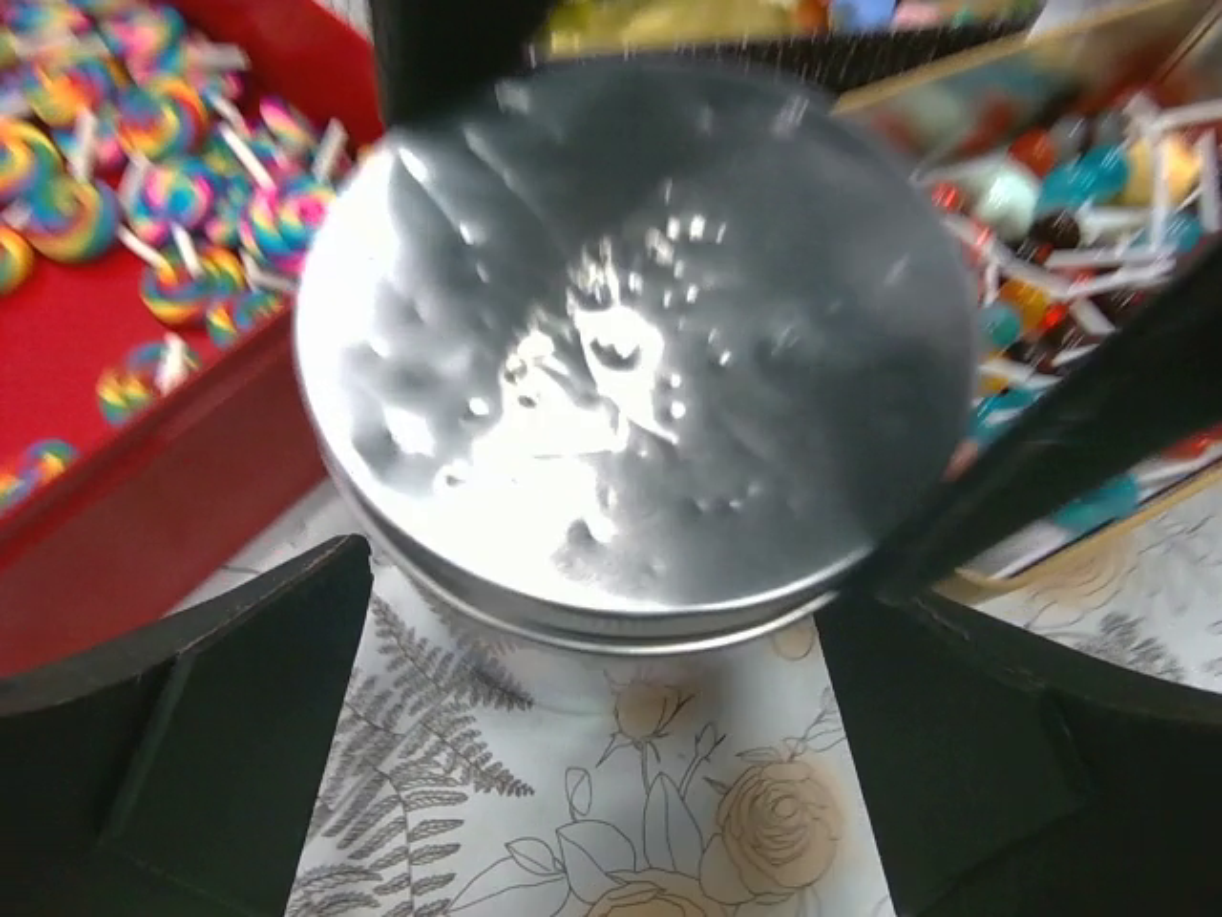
* **required jaw opening for the silver lid at (638, 333):** 7.8 cm
* **depth of the silver lid at (638, 333):** 8.8 cm
